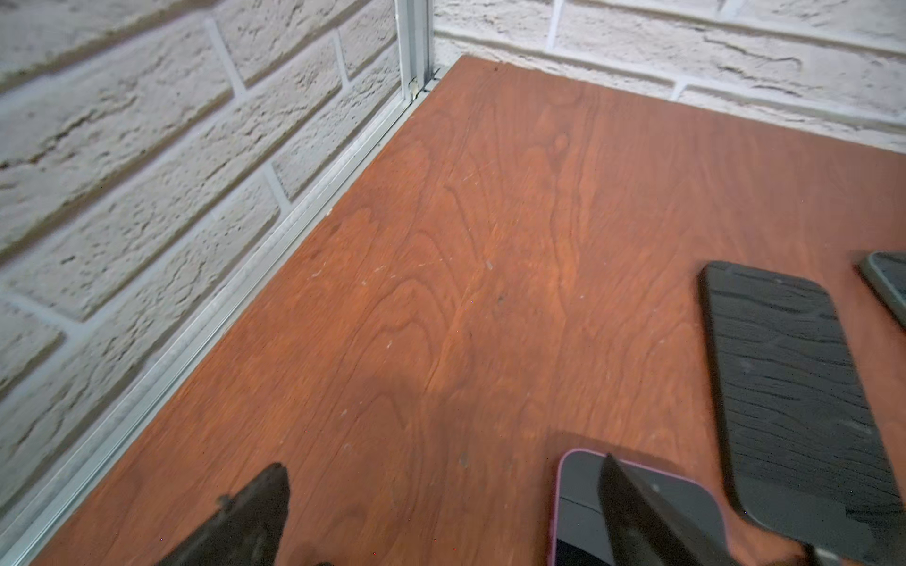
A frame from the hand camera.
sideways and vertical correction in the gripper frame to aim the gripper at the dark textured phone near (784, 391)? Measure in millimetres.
Shift 184 millimetres to the right and 35 millimetres down.
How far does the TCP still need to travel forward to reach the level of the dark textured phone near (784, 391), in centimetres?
6.8 centimetres more.
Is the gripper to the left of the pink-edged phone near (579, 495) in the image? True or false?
True.
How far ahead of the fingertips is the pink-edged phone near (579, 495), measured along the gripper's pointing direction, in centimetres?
Still 2.7 centimetres.
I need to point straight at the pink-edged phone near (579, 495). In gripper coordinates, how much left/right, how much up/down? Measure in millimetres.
To line the gripper up with the pink-edged phone near (579, 495) in its own frame, it should move 60 millimetres to the right and 55 millimetres down.
